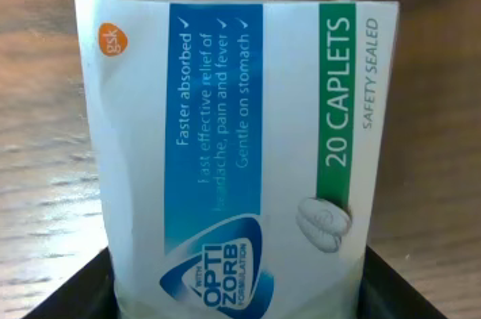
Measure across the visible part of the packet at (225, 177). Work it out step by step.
Actual span ≈ 4.3 cm
Endpoints: (101, 175), (375, 180)
Span in the image = √((375 − 101)² + (180 − 175)²) = 274 px
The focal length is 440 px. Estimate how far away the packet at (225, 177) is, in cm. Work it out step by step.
Depth = focal length × actual span ÷ span in the image = 440 × 4.3 ÷ 274 = 6.9 cm
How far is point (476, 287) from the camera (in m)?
0.113
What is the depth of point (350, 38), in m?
0.067
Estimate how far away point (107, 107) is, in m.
0.067
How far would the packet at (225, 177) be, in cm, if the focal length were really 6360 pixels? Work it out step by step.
Depth = focal length × actual span ÷ span in the image = 6360 × 4.3 ÷ 274 = 99.8 cm
